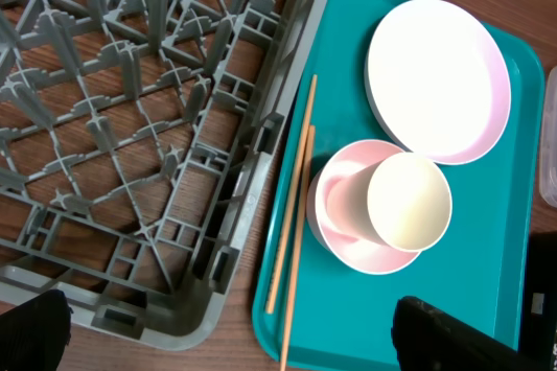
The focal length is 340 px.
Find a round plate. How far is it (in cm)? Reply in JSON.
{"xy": [437, 82], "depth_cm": 38.1}
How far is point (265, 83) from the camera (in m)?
0.295
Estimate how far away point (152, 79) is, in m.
0.311
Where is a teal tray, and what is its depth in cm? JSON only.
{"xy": [465, 276], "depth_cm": 37.2}
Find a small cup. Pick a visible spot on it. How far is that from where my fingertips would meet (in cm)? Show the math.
Where the fingertips would meet: at (229, 309), depth ~ 9.5 cm
Small cup: at (389, 205), depth ~ 26.0 cm
Ahead = object depth - fingertip depth = 26.0 - 9.5 = 16.5 cm
Right of the fingertips ~ 12.1 cm
Down from the fingertips ~ -2.1 cm
Total distance = sqrt(ahead**2 + right**2 + down**2) = sqrt(16.5**2 + 12.1**2 + (-2.1)**2) = 20.6 cm
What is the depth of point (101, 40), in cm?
30.6
